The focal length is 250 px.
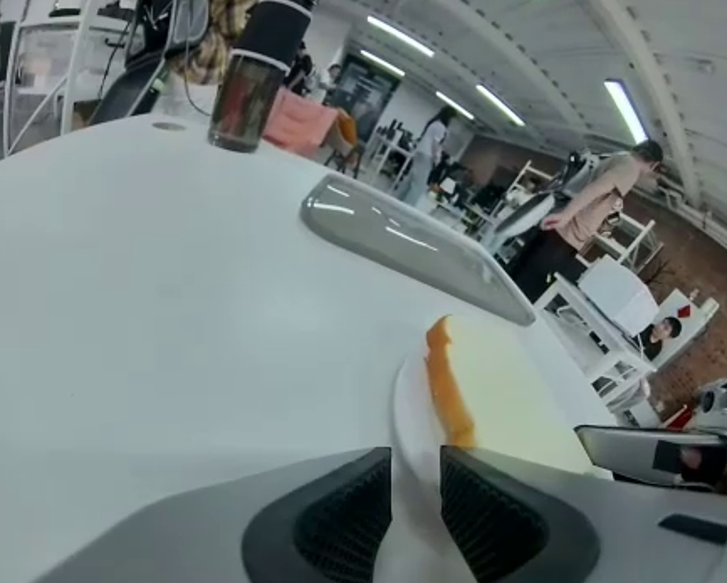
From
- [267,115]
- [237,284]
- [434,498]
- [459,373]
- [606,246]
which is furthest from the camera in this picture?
[606,246]

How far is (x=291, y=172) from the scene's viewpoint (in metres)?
0.39

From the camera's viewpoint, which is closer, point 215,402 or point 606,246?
point 215,402

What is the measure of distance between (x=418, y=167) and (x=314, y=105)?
159.0cm

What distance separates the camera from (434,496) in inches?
3.66

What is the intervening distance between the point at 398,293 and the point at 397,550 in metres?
0.20

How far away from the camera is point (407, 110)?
5674 millimetres

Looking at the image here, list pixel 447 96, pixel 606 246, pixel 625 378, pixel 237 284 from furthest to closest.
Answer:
1. pixel 447 96
2. pixel 606 246
3. pixel 625 378
4. pixel 237 284

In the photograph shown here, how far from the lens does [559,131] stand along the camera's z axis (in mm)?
3399

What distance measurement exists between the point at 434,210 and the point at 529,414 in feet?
12.59

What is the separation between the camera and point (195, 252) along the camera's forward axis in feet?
0.56

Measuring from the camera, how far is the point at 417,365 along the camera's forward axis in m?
0.16

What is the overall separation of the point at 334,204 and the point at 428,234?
18.0 cm

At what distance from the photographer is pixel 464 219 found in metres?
3.64

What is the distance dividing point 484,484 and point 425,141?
11.897ft

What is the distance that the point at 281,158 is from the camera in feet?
1.43

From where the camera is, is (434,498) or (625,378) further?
(625,378)

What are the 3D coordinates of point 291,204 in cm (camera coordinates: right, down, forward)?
(-8.5, -10.1, 29.5)

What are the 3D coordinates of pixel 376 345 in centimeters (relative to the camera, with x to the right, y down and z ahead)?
(0.8, 3.6, 17.0)

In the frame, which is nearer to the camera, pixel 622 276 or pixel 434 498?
pixel 434 498

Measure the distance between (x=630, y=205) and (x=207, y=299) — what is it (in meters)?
4.88

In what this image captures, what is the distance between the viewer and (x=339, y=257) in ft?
0.80

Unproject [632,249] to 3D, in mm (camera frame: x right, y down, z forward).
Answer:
(3251, -641, 2069)
